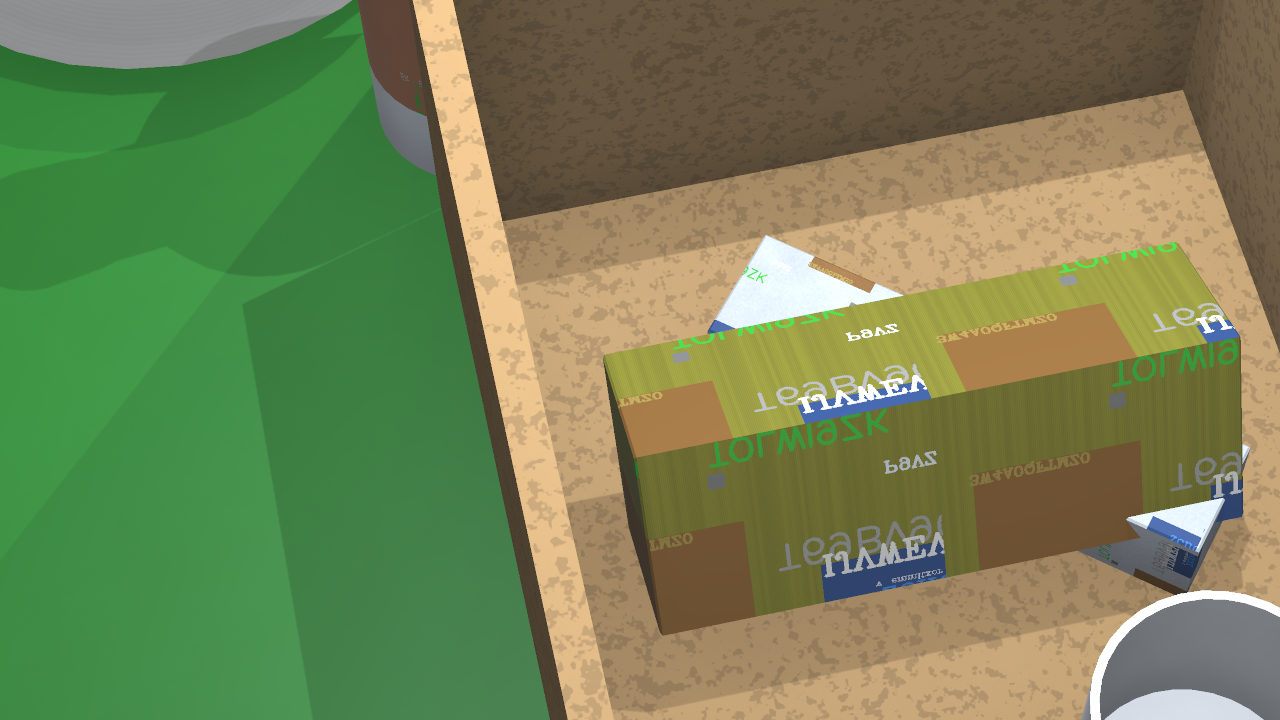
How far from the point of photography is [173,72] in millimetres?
1164

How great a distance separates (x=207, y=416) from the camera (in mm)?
1088

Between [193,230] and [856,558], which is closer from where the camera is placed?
[856,558]

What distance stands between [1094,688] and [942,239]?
230 millimetres

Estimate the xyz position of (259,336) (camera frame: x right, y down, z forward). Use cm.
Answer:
(-14.1, -0.9, 110.4)

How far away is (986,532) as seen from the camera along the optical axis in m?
1.00

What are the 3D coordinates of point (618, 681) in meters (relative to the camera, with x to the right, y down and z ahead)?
(-0.007, 0.111, 1.029)

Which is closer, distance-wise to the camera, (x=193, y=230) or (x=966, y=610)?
(x=966, y=610)

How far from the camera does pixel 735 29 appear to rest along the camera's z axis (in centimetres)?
104.8

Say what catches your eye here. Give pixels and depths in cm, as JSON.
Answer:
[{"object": "box", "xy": [924, 435], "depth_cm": 98.0}]

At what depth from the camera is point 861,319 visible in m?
1.02

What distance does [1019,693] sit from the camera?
3.357 ft

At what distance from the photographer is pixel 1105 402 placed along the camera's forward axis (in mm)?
985

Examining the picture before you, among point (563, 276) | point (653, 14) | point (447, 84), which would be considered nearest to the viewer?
point (447, 84)

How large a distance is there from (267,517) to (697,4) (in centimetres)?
23.9

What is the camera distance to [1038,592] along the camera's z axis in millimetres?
1042

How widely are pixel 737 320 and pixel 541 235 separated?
10.2cm

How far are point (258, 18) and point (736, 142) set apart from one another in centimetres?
19.8
